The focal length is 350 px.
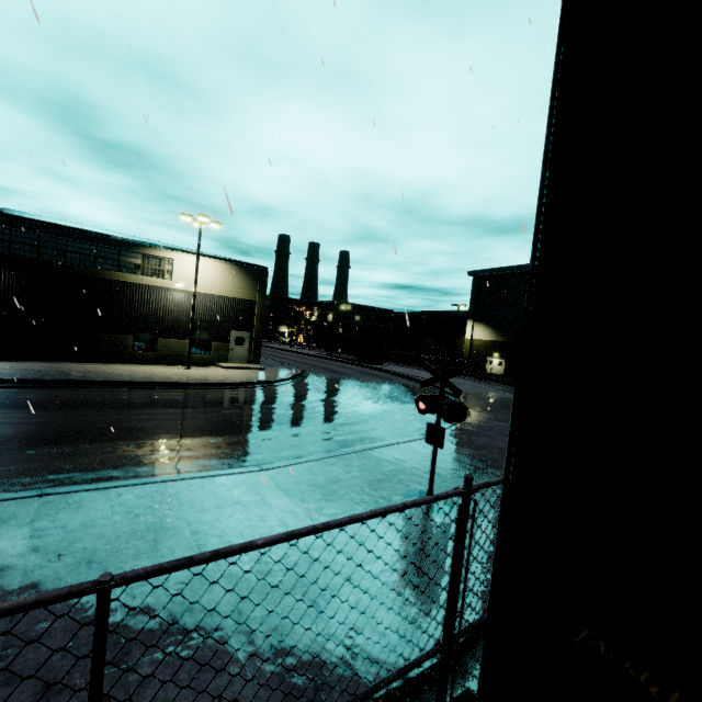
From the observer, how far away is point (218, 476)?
7.04 m

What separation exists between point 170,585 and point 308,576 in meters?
1.59

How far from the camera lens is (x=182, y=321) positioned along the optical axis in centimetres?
2472

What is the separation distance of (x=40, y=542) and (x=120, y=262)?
22574 mm

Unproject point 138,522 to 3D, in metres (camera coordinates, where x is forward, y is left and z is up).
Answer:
(5.15, 3.12, -2.52)

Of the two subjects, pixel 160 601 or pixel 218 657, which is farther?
pixel 160 601

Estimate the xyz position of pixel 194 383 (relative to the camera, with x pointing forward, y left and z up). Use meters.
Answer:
(17.73, 7.90, -1.63)

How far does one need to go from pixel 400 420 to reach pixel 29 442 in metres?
12.1

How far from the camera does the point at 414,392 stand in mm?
24859

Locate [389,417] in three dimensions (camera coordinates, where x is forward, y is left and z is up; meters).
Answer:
(15.78, -1.75, -2.98)

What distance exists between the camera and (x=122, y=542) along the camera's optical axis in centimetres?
466

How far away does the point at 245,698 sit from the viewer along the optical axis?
9.45ft

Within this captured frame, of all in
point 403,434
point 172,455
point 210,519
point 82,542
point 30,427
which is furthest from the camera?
point 403,434

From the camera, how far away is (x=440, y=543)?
18.1 feet

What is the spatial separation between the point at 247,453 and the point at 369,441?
4.12 metres

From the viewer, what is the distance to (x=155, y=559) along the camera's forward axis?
4.40m

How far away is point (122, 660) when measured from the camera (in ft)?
10.1

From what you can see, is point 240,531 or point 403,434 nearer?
point 240,531

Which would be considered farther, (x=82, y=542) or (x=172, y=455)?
(x=172, y=455)

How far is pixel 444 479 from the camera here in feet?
27.0

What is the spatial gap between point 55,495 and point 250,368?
20.2 metres

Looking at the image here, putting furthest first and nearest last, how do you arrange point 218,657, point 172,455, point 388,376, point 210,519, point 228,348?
point 388,376 > point 228,348 > point 172,455 > point 210,519 > point 218,657

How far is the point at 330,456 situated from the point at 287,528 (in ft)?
11.4
